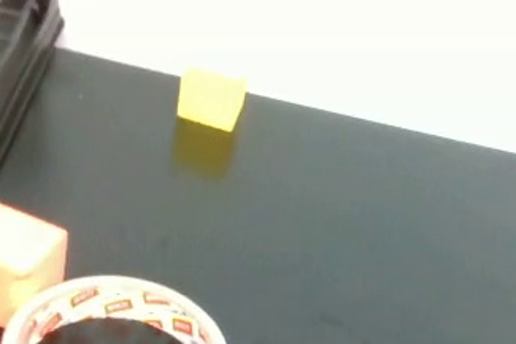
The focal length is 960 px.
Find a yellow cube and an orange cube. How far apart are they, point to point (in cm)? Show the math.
Yellow cube: at (211, 99), depth ≈ 58.8 cm
Orange cube: at (7, 254), depth ≈ 41.4 cm
Offset in the image plane ≈ 12.1 cm
Depth offset = 58.8 - 41.4 = 17.4 cm
Straight-line distance = √(offset in the image plane² + depth offset²) = √(12.1² + 17.4²) = 21.2 cm
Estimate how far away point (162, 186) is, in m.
0.532
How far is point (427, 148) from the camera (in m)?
0.637
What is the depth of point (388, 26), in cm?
64.1
